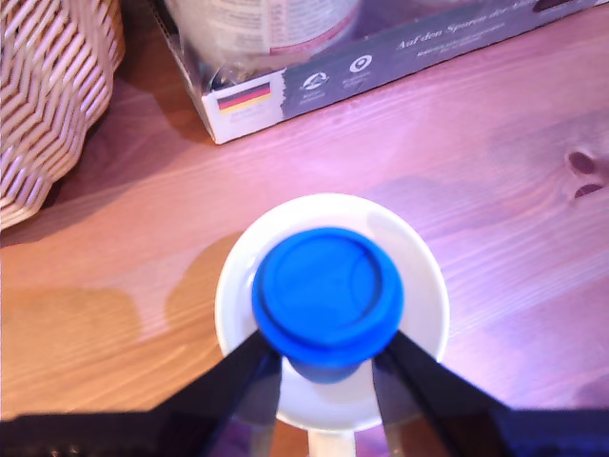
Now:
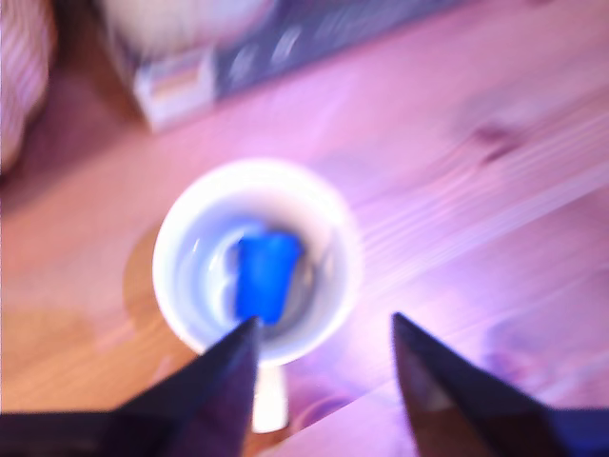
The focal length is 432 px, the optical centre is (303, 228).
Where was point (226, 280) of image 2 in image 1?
hidden
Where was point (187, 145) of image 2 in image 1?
[250, 166]
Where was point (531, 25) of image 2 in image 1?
out of view
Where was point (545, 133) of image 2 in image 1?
out of view
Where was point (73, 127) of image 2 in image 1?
[135, 144]
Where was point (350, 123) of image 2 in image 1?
[425, 147]
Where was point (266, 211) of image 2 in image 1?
hidden
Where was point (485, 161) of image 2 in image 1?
[578, 194]
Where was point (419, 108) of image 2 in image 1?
[503, 132]
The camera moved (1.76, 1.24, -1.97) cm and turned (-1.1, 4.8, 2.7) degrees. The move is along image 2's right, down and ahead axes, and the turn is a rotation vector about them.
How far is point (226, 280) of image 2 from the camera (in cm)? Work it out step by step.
Match in image 1: hidden, so can't triangulate
Depth: about 23.9 cm
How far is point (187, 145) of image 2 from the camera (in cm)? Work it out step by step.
Match in image 1: (250, 166)
Lens distortion: small
Corrected for the turn = (250, 166) rotated by (1.1, -4.8, -2.7) degrees = (209, 160)
Disparity in x = 209 - 187 = 22 px
Pixels from centre = 209 - 303 = -94 px
Depth = (focal length * move right - pixels from centre * move ahead) / disparity = (432 * 1.76 - (-94) * (-1.97)) / 22 = (760.32 - 185.18) / 22 = 575.14 / 22 = 26.1 cm
